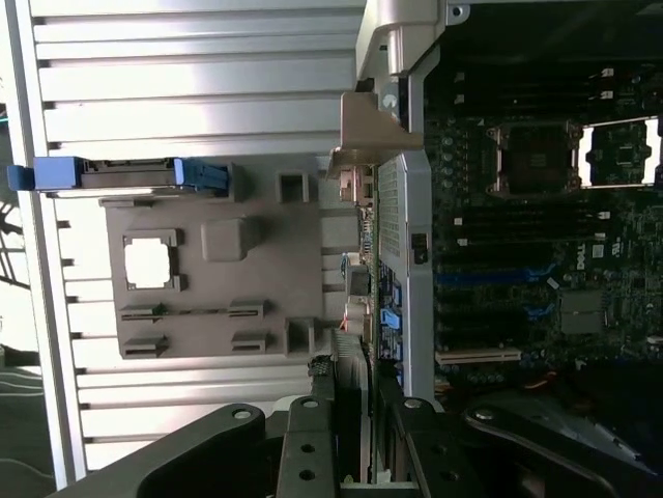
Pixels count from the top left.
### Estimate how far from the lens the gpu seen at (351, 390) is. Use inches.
about 5.2 inches

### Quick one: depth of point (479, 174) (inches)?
about 16.0 inches

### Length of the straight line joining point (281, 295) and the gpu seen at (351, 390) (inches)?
about 12.0 inches

